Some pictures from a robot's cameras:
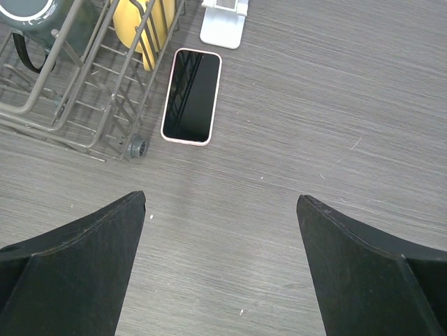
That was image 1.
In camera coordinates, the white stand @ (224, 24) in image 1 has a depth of 44.5cm.
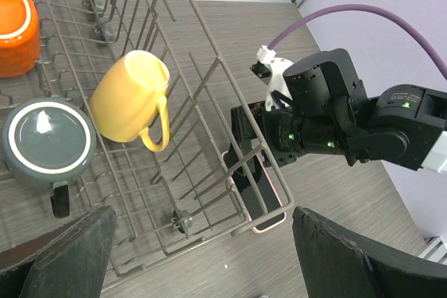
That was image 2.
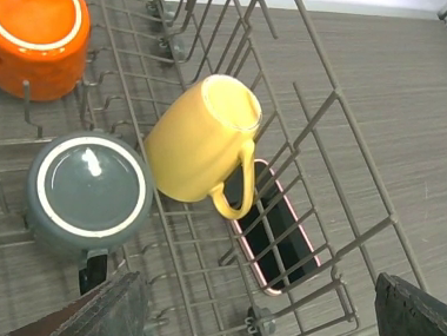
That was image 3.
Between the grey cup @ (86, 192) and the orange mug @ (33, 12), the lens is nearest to the grey cup.
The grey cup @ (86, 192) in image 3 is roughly 8.0cm across.
